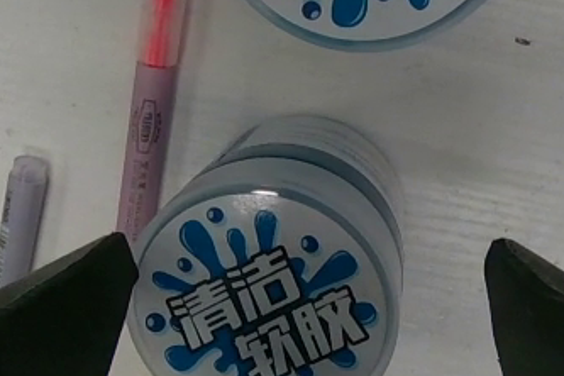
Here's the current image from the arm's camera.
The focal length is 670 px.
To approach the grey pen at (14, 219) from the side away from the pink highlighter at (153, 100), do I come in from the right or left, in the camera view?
left
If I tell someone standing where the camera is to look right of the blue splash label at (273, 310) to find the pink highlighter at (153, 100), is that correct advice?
no
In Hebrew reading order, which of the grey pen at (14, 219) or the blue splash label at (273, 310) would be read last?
the grey pen
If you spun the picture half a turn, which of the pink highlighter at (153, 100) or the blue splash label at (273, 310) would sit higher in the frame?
the blue splash label
